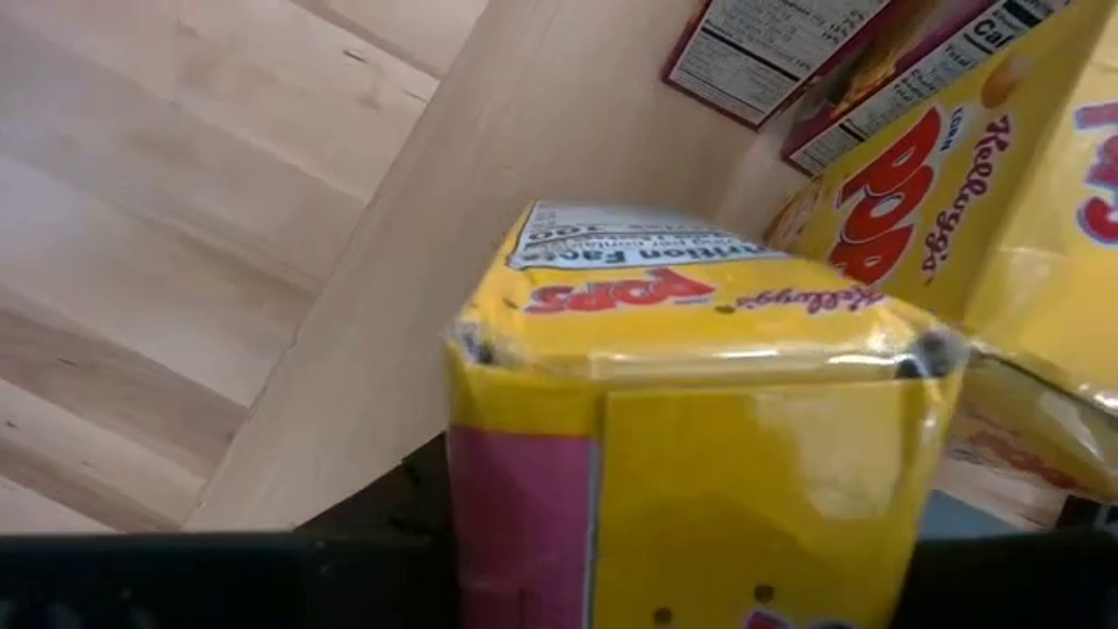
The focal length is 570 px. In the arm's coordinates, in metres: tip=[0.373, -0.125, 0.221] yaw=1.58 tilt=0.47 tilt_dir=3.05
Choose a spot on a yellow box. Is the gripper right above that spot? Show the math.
Yellow box: at (701, 435)
Going straight down, the gripper lands at: (623, 410)
Offset right in the image ≈ -0.002 m
Offset up in the image ≈ 0.002 m
Image right, in the arm's axes = (cos(yaw), sin(yaw)) = (cos(1.58), sin(1.58)) = (-0.009, 1.000)
Image up, in the arm's axes = (-sin(yaw), cos(yaw)) = (-1.000, -0.009)
Move = offset right · image right + offset up · image up = -0.002 · (-0.009, 1.000) + 0.002 · (-1.000, -0.009) = (-0.002, -0.002) m
New position = tip + move = (0.373, -0.125) + (-0.002, -0.002) = (0.371, -0.127) m
Length of the move = √((-0.002)² + (-0.002)²) = 0.003 m
Lined up (within 0.02 m)? 0.003 < 0.02, so yes
